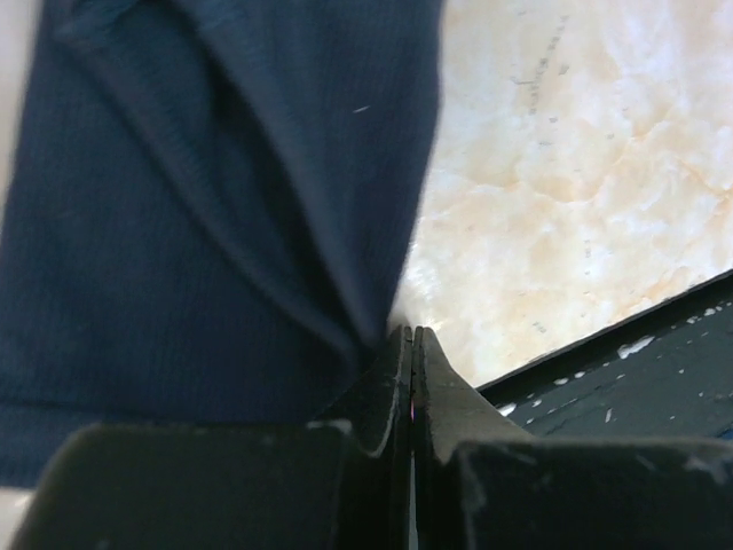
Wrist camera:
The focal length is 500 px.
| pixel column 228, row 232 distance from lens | 13.0cm |
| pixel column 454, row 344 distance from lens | 16.0cm |
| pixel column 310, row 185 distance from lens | 13.2cm |
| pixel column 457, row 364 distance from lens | 16.2cm |
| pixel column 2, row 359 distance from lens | 12.0cm |
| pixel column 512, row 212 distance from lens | 15.7cm |
